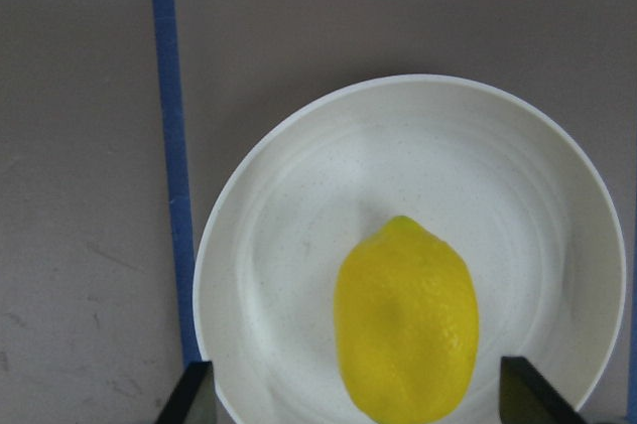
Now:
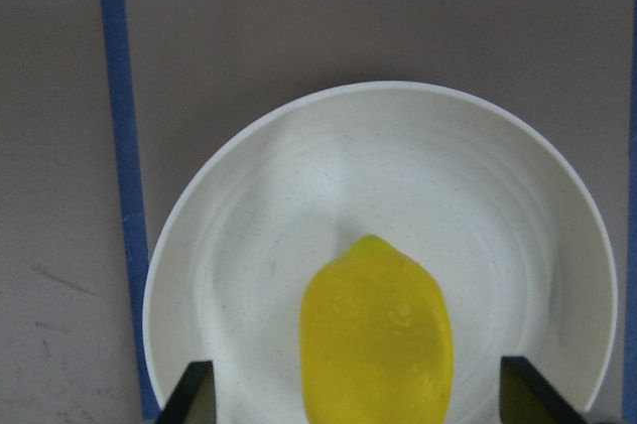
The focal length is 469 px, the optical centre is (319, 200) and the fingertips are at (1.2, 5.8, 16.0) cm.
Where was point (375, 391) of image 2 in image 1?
[409, 354]
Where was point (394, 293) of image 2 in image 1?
[426, 265]
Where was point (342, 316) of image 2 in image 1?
[379, 286]
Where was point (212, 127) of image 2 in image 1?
[253, 117]
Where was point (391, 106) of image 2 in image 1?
[419, 97]
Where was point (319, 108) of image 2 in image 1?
[353, 99]
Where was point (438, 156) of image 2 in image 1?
[462, 144]
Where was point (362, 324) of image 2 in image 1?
[397, 293]
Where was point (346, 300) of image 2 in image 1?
[382, 272]
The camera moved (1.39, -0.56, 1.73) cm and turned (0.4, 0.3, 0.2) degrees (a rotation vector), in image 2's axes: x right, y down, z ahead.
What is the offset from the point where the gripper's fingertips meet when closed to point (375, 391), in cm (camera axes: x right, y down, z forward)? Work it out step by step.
In image 1: (409, 354)
Lens distortion: small
With the camera's turn undone = (409, 354) rotated by (-0.4, -0.3, -0.2) degrees = (407, 357)
Shift in y = 357 - 391 = -34 px
Pixels from centre = 357 - 200 = 157 px
Depth = (focal length * move down - pixels from centre * move ahead) / shift = (469 * (-0.56) - 157 * 1.73) / (-34) = (-262.64 - 271.61) / (-34) = -534.25 / (-34) = 15.7 cm
Right of the camera = (x - centre x) * depth / focal length = (375 - 319) * 15.7 / 469 = 1.9 cm
Down from the camera = (y - centre y) * depth / focal length = (391 - 200) * 15.7 / 469 = 6.4 cm
Offset = (right, down, depth) - fingertips = (1.9, 6.4, 15.7) - (1.2, 5.8, 16.0) = (0.7, 0.6, -0.3) cm
Would the fingertips close on that exact spot? yes
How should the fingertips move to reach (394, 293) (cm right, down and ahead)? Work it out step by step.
In image 1: (426, 265)
Lens distortion: small
With the camera's turn undone = (426, 265) rotated by (-0.4, -0.3, -0.2) degrees = (424, 268)
Shift in x = 424 - 394 = 30 px
Pixels from centre = 424 - 319 = 105 px
Depth = (focal length * move right - pixels from centre * move ahead) / shift = (469 * 1.39 - 105 * 1.73) / 30 = (651.91 - 181.65) / 30 = 470.26 / 30 = 15.7 cm
Right of the camera = (x - centre x) * depth / focal length = (394 - 319) * 15.7 / 469 = 2.5 cm
Down from the camera = (y - centre y) * depth / focal length = (293 - 200) * 15.7 / 469 = 3.1 cm
Offset = (right, down, depth) - fingertips = (2.5, 3.1, 15.7) - (1.2, 5.8, 16.0) = (1.3, -2.7, -0.3) cm
Would the fingertips close on that exact spot? no
